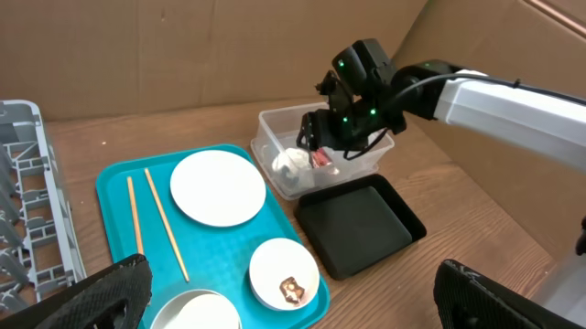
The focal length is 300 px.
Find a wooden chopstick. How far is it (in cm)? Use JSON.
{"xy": [147, 173], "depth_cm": 58.0}
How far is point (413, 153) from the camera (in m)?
0.938
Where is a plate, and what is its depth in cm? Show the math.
Position in the image: (218, 188)
Endpoints: (170, 188), (265, 188)
Size in pixels = 265 − 170 = 95 px
Actual size ≈ 18.7 cm
Distance from the camera = focal length × actual size / size in pixels = 300 × 18.7 / 95 = 59.1 cm
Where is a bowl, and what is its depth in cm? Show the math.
Position in the image: (281, 260)
Endpoints: (284, 238), (284, 310)
Size in pixels = 310 − 238 = 72 px
Actual size ≈ 11.6 cm
Distance from the camera = focal length × actual size / size in pixels = 300 × 11.6 / 72 = 48.3 cm
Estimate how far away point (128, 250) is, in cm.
47.7
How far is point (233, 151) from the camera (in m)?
0.683
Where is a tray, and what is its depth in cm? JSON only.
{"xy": [216, 248], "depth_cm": 52.8}
